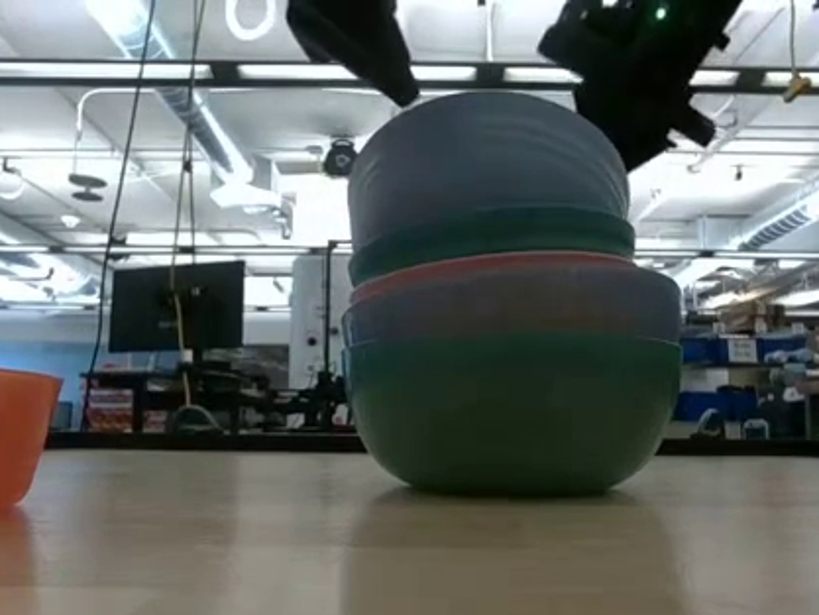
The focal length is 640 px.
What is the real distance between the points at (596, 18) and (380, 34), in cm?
27.7
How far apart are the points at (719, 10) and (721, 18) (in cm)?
0.7
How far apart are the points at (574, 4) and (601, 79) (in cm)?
10.7
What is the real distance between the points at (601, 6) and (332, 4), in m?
0.300
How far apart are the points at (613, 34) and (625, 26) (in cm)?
0.9
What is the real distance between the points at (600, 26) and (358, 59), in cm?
25.0
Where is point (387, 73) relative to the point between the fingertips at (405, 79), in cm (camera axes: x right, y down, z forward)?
-0.9, -1.1, 2.0
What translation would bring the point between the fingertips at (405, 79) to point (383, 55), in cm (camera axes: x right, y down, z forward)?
-0.9, 0.0, -2.4
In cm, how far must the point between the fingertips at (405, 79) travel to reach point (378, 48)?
2.7
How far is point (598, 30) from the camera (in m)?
0.486
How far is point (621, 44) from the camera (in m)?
0.487
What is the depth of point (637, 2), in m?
0.464
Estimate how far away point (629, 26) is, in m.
0.470
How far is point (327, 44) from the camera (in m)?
0.326
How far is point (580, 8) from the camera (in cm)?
47.7
